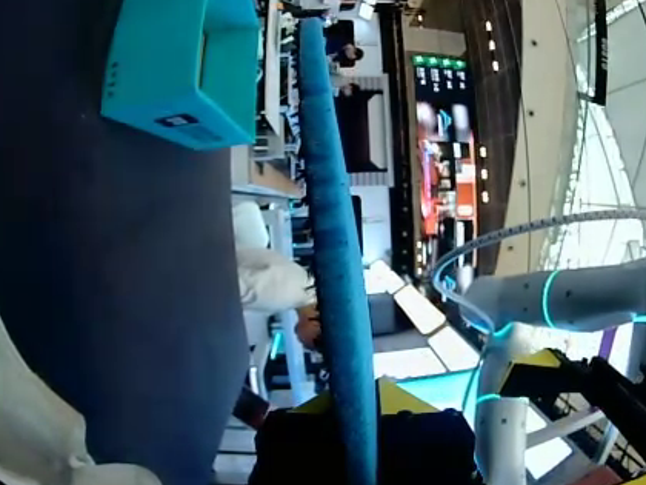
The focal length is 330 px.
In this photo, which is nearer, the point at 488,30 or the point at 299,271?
the point at 299,271

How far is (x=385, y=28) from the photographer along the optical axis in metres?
6.952

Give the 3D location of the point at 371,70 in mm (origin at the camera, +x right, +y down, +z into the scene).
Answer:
(1066, -4259, 7169)

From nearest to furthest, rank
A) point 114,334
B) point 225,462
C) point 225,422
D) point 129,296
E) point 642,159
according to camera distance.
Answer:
point 114,334
point 129,296
point 225,422
point 225,462
point 642,159

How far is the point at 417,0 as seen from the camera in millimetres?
6676

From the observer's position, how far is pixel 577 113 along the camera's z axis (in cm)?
422.7

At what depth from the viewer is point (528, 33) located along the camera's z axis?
4.173m

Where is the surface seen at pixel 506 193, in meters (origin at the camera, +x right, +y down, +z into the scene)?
(3.806, -1.074, 5.985)

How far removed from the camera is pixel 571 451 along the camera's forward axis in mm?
1901

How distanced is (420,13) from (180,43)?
29.522 feet

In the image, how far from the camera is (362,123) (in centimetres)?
717.3

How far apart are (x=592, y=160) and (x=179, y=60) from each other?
6.369 meters

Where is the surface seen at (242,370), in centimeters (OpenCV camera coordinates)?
(-25.4, 38.1, 91.5)

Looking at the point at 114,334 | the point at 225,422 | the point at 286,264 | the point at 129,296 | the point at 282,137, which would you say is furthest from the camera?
the point at 282,137

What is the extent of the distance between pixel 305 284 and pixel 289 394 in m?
2.427

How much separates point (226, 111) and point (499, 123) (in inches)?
275.12

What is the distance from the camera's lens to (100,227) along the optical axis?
0.336 m

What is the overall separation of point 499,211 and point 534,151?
1.657 m

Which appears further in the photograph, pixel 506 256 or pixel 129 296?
pixel 506 256

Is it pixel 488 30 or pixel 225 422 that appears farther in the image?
pixel 488 30

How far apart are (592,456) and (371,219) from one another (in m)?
6.510

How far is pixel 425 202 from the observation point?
7040 mm

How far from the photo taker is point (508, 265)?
5.908 meters
